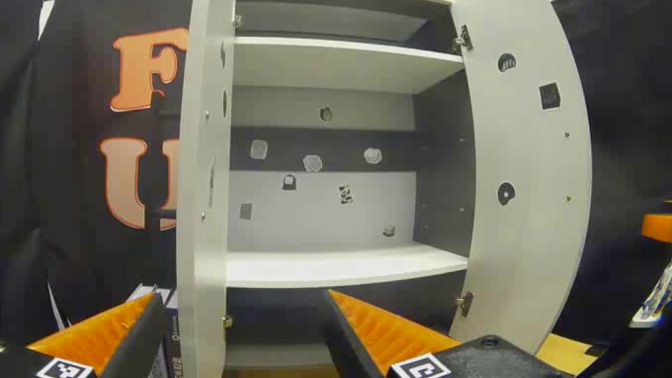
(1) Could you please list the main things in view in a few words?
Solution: Open cabinet, shelves, stickers, dark curtain, orange letters, gripper fingers
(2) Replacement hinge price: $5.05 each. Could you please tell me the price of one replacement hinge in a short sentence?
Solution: One replacement hinge costs $5.05.
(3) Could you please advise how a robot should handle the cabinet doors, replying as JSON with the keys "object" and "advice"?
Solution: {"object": "cabinet doors", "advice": "Push each door gently near its free edge, follow the arc of its hinges, and avoid forcing it."}
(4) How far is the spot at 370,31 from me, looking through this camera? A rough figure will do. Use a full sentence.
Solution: The distance from the camera to the spot at 370,31 comes out to 764 mm.
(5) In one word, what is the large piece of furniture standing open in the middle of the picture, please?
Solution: Cabinet
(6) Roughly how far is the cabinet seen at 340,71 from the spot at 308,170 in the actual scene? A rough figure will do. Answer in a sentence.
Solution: The vector from the cabinet seen at 340,71 to the spot at 308,170 has a length of 284 mm.
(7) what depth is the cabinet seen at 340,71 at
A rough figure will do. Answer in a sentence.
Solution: Seen from the camera, the cabinet seen at 340,71 lies at a depth of 648 mm.
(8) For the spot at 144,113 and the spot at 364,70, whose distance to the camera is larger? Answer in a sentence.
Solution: Comparing the spot at 144,113 with the spot at 364,70, the object at greater depth is the spot at 144,113.
